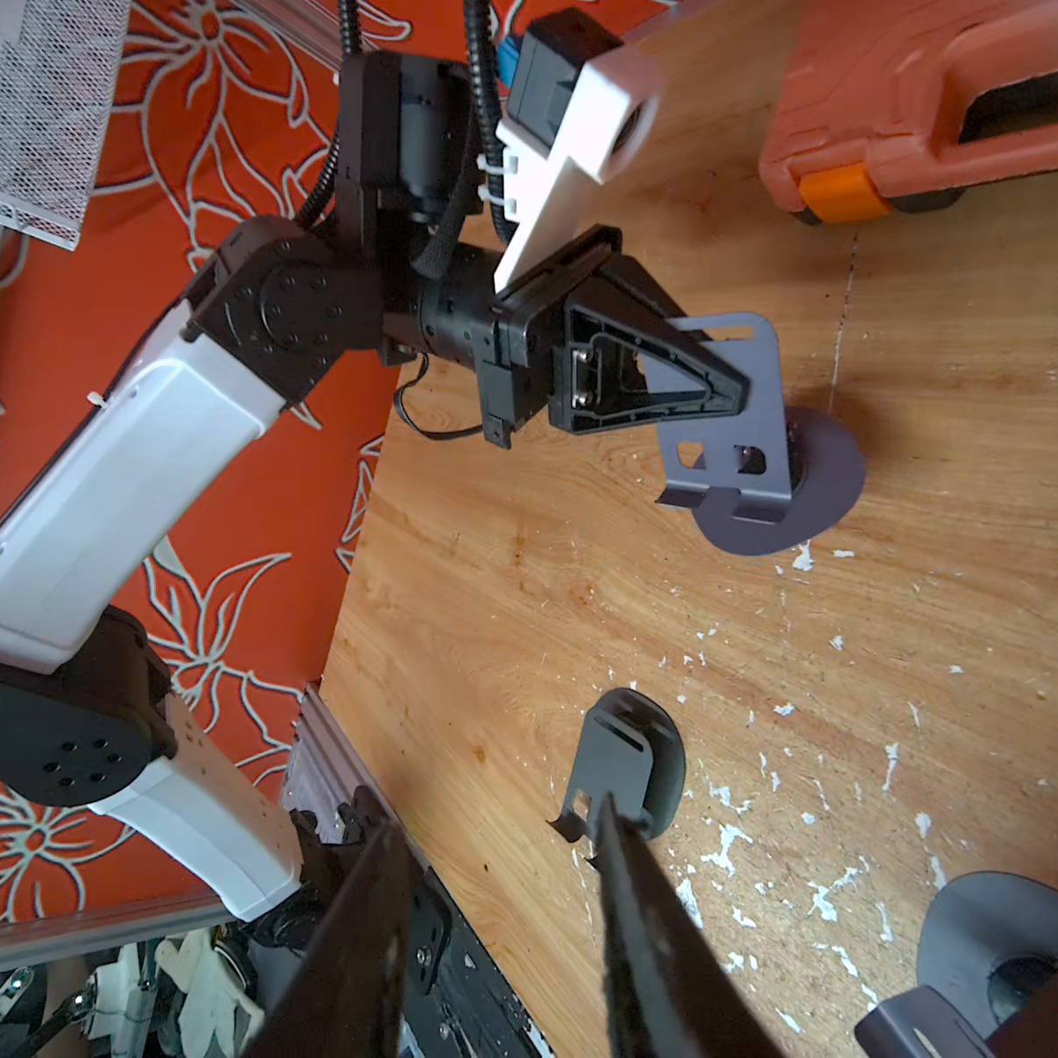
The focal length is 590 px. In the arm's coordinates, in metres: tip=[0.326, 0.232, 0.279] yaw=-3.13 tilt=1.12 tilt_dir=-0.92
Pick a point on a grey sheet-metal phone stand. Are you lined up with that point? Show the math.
Grey sheet-metal phone stand: pixel (717, 481)
Spot straight below the gripper: (986, 790)
Offset right in the image ≈ -0.073 m
Offset up in the image ≈ 0.141 m
Image right, in the arm's axes = (cos(yaw), sin(yaw)) = (cos(-3.13), sin(-3.13)) = (-1.000, -0.012)
Image up, in the arm's axes = (-sin(yaw), cos(yaw)) = (0.012, -1.000)
Move = offset right × image right + offset up × image up = -0.073 × (-1.000, -0.012) + 0.141 × (0.012, -1.000) = (0.075, -0.140) m
New position = tip + move = (0.326, 0.232) + (0.075, -0.140) = (0.401, 0.092) m
Distance to move = √(0.075² + (-0.140)²) = 0.159 m
Lined up (within 0.02 m)? 0.159 ≥ 0.02, so no
